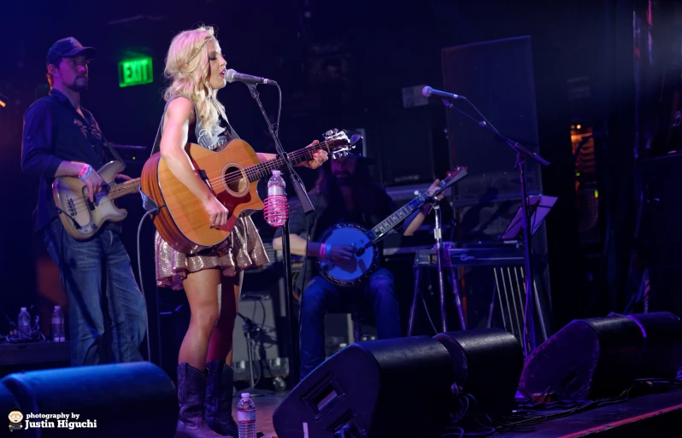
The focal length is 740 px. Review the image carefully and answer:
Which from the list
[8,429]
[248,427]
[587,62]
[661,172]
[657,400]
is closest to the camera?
[8,429]

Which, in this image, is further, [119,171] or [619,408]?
[119,171]

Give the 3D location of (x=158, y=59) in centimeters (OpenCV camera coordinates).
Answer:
(-182, -159, 734)

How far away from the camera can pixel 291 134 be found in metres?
7.86

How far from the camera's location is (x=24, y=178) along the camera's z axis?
21.0ft

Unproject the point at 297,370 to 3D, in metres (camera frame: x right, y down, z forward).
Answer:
(-0.20, 0.69, 3.33)

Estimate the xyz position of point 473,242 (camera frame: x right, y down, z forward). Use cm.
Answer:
(106, 18, 588)

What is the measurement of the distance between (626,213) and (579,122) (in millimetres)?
2482

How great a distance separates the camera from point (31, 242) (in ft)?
21.0

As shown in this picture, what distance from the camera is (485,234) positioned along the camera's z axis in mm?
6070

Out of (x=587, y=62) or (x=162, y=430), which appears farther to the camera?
(x=587, y=62)

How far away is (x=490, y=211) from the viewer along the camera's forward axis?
6078 millimetres

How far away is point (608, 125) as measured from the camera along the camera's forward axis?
264 inches

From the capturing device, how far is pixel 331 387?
9.61ft

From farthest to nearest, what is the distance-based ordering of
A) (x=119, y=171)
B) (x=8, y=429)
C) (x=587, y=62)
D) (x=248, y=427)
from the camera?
(x=587, y=62) → (x=119, y=171) → (x=248, y=427) → (x=8, y=429)

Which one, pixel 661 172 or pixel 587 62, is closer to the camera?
pixel 661 172

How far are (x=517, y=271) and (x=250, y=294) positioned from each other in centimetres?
224

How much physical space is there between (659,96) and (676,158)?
0.75 meters

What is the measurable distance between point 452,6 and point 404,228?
103 inches

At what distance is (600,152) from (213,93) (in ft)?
17.5

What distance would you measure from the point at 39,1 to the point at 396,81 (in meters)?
3.60

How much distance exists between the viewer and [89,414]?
7.42ft

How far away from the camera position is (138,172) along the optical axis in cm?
622
